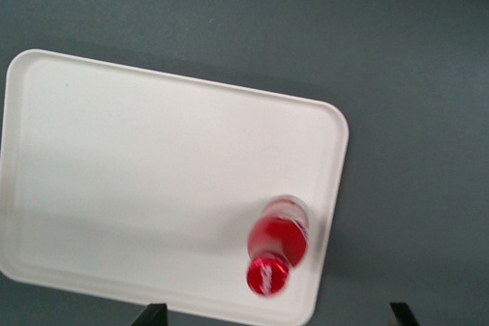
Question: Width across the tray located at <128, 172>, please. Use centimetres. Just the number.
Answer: 27.0

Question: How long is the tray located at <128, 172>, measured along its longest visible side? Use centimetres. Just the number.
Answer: 38.7

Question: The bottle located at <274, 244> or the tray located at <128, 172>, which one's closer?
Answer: bottle

